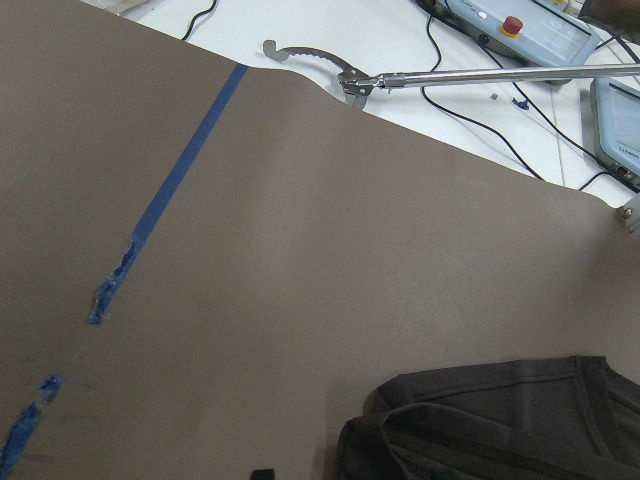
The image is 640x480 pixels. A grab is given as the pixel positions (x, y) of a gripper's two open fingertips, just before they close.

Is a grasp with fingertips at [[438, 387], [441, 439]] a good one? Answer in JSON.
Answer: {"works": true}

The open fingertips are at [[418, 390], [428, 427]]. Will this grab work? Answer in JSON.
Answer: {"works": true}

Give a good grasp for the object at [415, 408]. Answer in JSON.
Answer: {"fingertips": [[415, 389], [421, 430]]}

